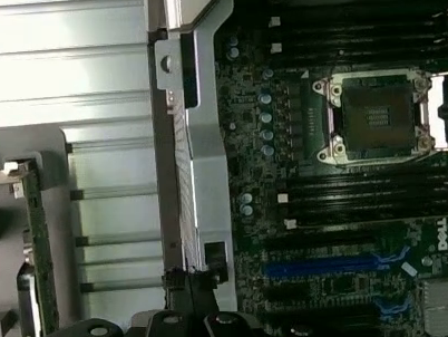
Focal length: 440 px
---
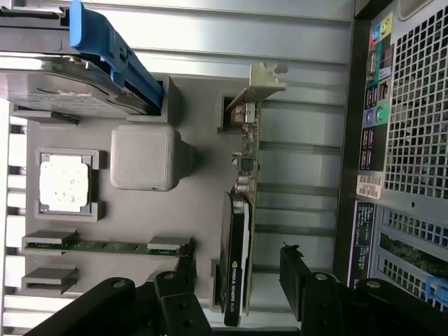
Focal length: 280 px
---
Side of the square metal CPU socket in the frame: left.
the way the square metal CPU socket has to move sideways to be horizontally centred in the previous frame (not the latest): left.
